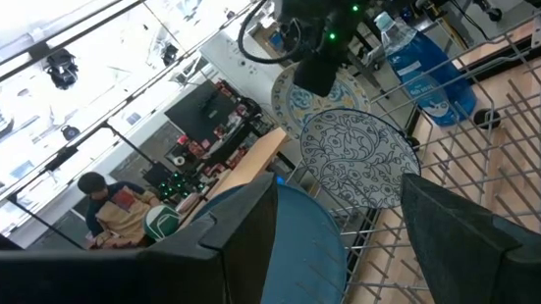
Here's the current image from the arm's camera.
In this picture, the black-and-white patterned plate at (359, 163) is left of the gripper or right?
Right, I think.
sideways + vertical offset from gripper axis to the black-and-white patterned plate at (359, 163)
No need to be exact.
The gripper should go 7 centimetres to the right and 18 centimetres down.
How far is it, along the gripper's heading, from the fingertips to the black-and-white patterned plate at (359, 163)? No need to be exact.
39 centimetres along the approach axis.
